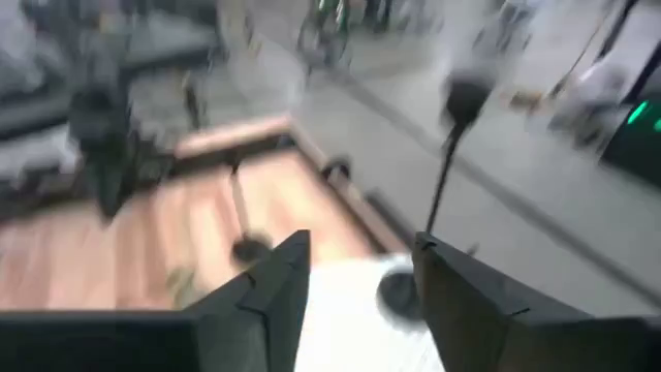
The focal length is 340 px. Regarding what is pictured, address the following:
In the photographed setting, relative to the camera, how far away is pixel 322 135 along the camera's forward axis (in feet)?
8.415

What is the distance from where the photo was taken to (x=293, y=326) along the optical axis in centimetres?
8.1

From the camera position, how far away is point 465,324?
0.232ft

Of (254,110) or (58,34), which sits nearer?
(58,34)

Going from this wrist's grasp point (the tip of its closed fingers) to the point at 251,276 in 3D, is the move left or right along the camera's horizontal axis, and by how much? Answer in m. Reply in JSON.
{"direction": "left", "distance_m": 0.028}

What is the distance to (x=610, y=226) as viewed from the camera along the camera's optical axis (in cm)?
182.3

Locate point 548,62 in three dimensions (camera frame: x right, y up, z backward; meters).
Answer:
(2.481, 1.428, -3.797)

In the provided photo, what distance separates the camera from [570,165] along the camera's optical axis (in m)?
2.277

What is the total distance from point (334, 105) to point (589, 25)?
4.340m

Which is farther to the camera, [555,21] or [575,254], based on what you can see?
[555,21]

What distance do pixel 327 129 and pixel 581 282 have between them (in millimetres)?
1844

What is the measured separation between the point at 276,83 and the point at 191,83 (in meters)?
1.939

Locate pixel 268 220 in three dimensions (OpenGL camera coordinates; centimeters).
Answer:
(-11.8, -6.1, -63.6)

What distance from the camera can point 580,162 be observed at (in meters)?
2.310

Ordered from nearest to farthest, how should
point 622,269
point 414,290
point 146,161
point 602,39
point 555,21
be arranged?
point 414,290
point 146,161
point 622,269
point 602,39
point 555,21

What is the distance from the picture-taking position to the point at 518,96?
122.57 inches

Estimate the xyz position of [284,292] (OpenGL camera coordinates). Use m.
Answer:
(-0.010, -0.022, -0.070)

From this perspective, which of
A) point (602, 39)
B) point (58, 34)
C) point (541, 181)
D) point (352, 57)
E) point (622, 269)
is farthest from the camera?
point (352, 57)

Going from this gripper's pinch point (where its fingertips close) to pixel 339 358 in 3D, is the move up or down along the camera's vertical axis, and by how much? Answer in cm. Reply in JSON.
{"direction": "down", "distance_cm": 13.5}

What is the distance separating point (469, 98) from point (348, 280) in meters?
0.225

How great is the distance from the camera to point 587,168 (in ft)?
7.394

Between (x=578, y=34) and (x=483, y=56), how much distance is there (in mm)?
1629

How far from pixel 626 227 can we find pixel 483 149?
942 millimetres

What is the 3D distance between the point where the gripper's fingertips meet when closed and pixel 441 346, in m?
0.037

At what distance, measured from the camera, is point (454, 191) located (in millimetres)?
2053

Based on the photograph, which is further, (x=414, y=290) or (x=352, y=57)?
(x=352, y=57)

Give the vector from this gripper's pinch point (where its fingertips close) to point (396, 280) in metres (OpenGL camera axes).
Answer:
(0.058, -0.078, -0.243)
